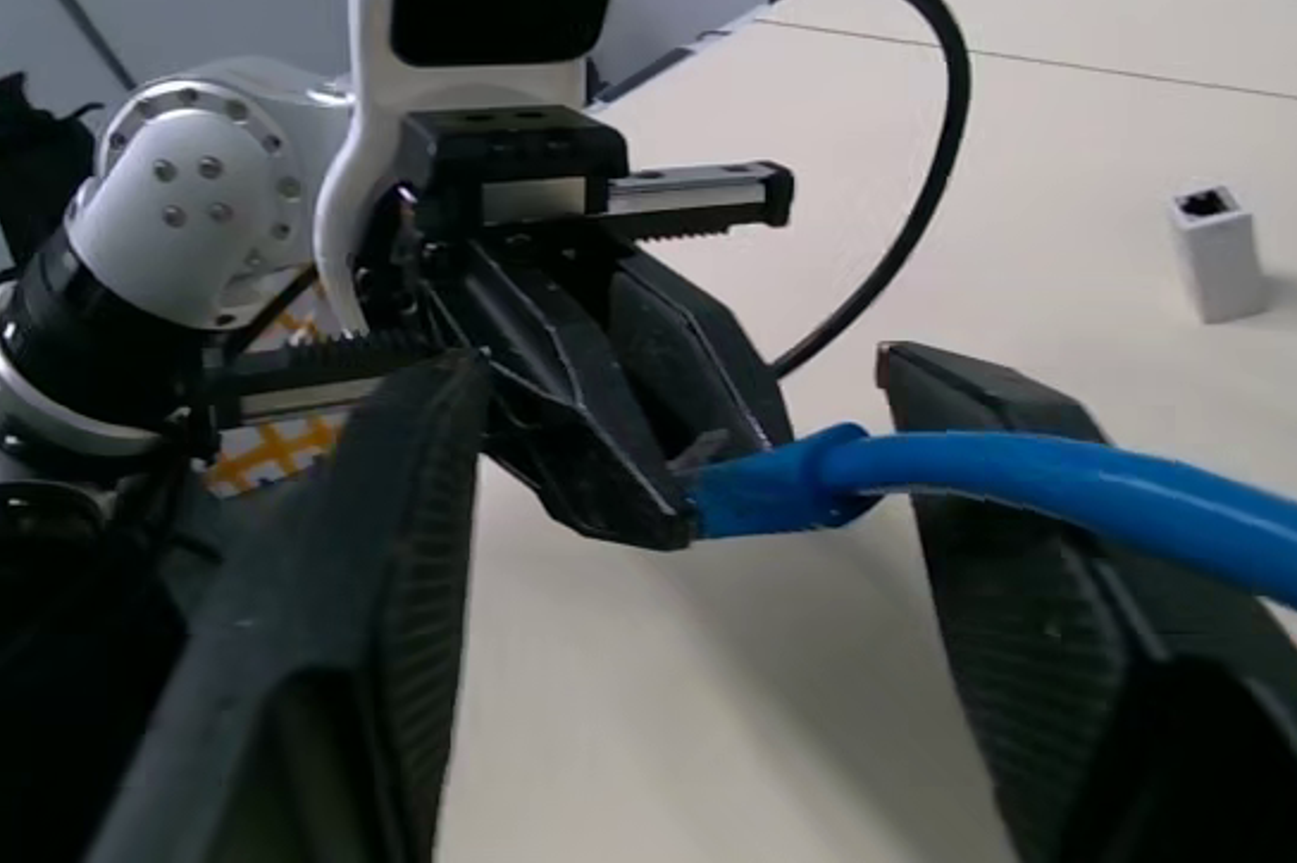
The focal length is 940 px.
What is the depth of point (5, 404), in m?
0.26
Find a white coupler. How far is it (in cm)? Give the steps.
Position in the image: (1217, 251)
Edge pixels: (1203, 190), (1235, 317)
Apparent size = √((1235 - 1203)² + (317 - 190)²) = 131 px
Actual size ≈ 3.6 cm
Distance = focal length · actual size / apparent size = 940 · 3.6 / 131 = 25.8 cm
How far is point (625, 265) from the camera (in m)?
0.15
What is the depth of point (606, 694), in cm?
25.0
